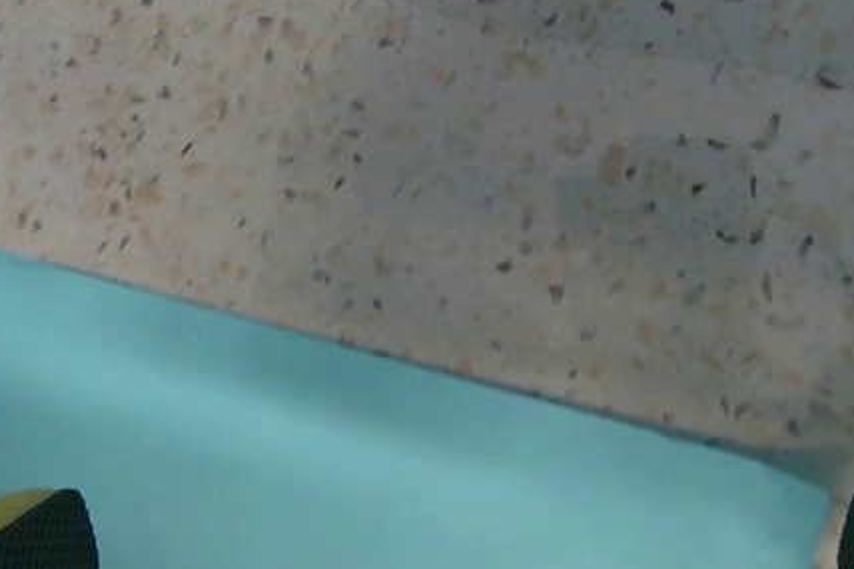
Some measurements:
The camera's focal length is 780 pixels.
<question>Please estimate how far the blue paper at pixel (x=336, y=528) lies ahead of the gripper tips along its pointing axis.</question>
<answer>23 millimeters along the approach axis.</answer>
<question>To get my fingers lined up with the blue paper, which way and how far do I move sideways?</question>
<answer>21 millimeters to the left, approximately.</answer>
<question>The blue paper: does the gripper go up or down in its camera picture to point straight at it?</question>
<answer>Down from the camera's view.</answer>
